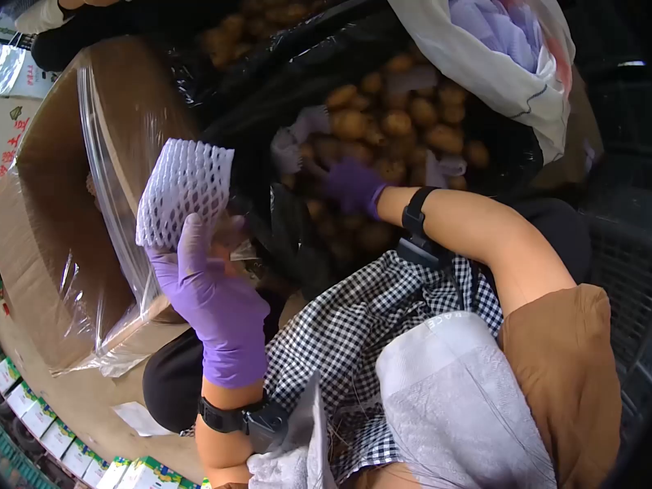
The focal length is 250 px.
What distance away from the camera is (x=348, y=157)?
409 mm

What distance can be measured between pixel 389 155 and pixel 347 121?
120 mm

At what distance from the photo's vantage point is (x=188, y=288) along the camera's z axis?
0.144m

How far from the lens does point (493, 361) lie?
130mm

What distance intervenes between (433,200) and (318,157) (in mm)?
238

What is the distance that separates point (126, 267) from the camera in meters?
0.238

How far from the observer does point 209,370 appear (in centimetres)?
17.0

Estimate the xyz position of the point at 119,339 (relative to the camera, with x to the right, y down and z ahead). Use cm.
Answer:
(-30.9, 14.8, 26.3)

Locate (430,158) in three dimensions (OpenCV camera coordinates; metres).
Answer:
(0.188, -0.151, 0.399)

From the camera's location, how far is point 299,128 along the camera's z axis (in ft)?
1.336

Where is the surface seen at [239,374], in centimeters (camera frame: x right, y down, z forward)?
(-6.8, 10.6, 17.4)

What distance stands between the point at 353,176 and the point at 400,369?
293mm

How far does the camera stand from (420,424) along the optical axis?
137 millimetres

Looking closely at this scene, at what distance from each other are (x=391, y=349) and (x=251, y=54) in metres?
0.351

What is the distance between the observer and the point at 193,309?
148 millimetres

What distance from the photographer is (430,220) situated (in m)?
0.274

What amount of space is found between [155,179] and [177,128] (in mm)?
165
